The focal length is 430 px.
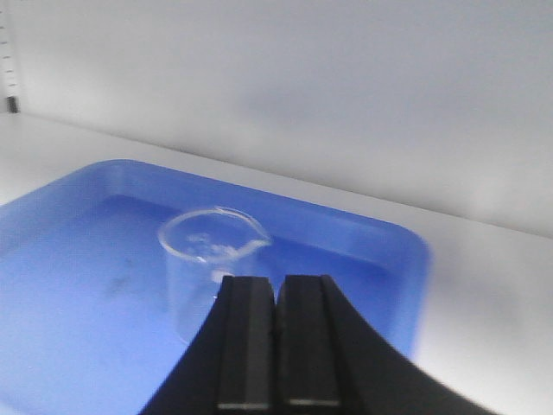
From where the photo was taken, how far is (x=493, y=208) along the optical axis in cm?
43.5

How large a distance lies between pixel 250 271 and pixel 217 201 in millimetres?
101

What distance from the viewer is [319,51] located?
44.1 centimetres

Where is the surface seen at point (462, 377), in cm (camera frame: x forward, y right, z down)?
(26.5, 11.5, 11.4)

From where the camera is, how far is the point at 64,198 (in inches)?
14.76

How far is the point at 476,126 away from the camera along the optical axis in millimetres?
411

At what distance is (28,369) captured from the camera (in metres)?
0.244

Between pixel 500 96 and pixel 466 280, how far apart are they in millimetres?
173

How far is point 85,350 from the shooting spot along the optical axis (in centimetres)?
25.9

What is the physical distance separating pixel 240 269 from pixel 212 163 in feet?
0.835

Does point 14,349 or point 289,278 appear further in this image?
point 14,349

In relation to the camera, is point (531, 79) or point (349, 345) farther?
point (531, 79)

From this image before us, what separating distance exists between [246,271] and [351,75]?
23.9cm

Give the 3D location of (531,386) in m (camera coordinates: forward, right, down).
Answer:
(0.262, 0.156, 0.118)

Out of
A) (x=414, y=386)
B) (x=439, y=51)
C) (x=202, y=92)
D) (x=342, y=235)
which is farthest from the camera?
(x=202, y=92)

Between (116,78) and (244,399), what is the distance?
0.557 m

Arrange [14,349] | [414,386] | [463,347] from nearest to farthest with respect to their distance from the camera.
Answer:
[414,386] → [14,349] → [463,347]

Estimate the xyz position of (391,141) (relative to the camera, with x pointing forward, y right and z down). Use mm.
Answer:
(448, 121, -54)

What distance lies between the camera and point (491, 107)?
0.400 meters

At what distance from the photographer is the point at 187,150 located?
1.822 feet

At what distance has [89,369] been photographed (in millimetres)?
247

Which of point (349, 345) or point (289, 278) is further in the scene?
point (289, 278)

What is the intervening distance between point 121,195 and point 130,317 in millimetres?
173
